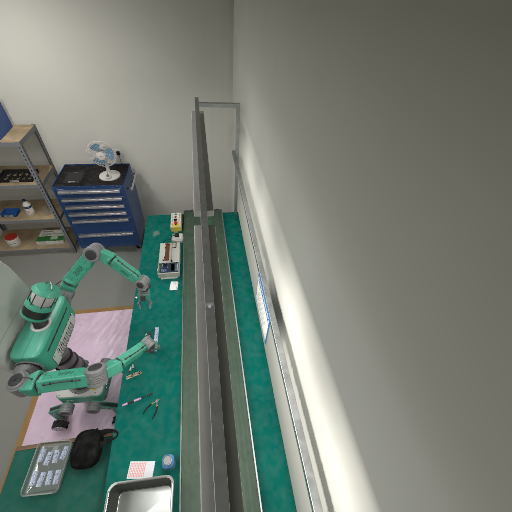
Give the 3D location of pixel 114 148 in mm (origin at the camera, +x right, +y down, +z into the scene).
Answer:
(-1540, -1170, 3151)

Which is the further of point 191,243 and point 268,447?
point 191,243

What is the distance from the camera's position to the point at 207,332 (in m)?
0.858

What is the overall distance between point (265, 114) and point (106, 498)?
2.055 meters

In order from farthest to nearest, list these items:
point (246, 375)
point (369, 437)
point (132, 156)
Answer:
point (132, 156), point (246, 375), point (369, 437)

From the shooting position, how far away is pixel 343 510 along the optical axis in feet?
2.934

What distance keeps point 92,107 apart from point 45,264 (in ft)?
6.160

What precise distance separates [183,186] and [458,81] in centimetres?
348.0

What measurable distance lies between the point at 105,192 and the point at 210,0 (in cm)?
196.1

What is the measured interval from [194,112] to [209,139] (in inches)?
44.76

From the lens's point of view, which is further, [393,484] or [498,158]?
[393,484]

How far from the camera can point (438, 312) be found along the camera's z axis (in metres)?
0.467

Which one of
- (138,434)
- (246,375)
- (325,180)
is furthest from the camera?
(246,375)

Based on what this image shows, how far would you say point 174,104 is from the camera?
9.639 feet

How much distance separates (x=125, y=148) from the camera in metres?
3.170

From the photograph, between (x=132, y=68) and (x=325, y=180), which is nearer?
(x=325, y=180)

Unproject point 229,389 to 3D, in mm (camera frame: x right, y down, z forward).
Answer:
(-71, 359, 778)

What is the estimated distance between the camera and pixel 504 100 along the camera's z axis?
34.4 cm

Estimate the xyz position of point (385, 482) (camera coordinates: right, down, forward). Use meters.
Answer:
(0.292, 0.510, 0.652)

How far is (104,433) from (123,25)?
3069 mm

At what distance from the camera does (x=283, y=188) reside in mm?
1321

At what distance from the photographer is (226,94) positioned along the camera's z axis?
2.950 metres

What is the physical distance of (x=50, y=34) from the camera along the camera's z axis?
241.1cm
